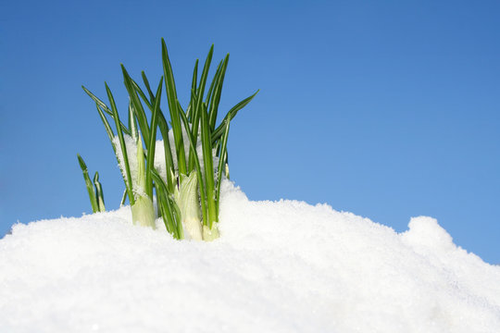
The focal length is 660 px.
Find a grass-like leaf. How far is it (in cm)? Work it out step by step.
Position in the image: (88, 184)
Endpoints: (79, 154), (96, 211)
Apparent span = √((96 − 79)² + (211 − 154)²) = 59 px
Real span ≈ 3.3 cm
Distance from the camera = focal length × real span ÷ apparent span = 660 × 3.3 ÷ 59 = 36.9 cm
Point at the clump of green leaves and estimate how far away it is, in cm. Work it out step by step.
Position in the image: (179, 165)
Endpoints: (162, 39), (179, 239)
Apparent span = √((179 − 162)² + (239 − 39)²) = 201 px
Real span ≈ 9.6 cm
Distance from the camera = focal length × real span ÷ apparent span = 660 × 9.6 ÷ 201 = 31.5 cm
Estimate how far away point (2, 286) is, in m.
0.267
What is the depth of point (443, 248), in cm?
34.2
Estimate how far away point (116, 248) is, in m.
0.280
